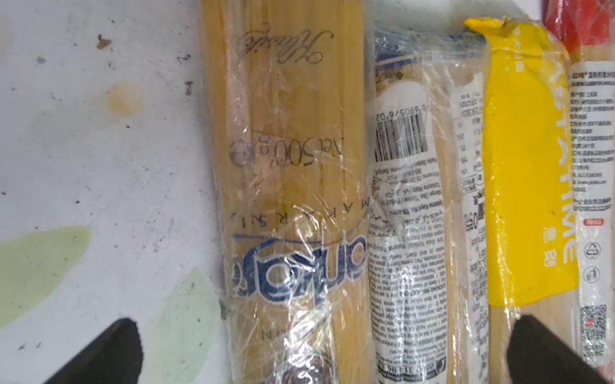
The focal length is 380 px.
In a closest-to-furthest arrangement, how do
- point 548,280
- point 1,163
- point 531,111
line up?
point 1,163
point 531,111
point 548,280

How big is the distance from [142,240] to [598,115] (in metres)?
0.27

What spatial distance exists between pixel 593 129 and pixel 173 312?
0.845 feet

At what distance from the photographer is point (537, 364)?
0.09m

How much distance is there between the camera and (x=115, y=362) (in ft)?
0.31

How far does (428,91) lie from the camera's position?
0.537 ft

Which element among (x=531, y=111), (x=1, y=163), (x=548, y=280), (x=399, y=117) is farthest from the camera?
(x=548, y=280)

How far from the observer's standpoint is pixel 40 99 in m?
0.13

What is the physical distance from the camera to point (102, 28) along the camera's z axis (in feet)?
0.44

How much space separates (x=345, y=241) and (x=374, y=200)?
0.03 m

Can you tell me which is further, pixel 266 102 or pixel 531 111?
pixel 531 111

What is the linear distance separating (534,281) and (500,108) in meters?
0.10

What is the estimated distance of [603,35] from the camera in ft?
0.72

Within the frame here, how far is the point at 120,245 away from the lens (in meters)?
0.15

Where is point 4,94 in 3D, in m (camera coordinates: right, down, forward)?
(-0.099, -0.031, 0.127)

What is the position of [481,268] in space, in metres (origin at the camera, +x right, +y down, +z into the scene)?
(0.088, 0.035, 0.197)

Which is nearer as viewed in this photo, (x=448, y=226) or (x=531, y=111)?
(x=448, y=226)

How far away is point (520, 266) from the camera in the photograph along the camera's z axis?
0.704ft

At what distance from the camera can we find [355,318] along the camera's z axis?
0.17 meters

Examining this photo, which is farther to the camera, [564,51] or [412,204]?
[564,51]

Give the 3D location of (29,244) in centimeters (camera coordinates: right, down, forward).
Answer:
(-9.4, 1.5, 14.0)

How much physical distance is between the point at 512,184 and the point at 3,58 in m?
0.23

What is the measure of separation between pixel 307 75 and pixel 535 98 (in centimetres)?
14.2
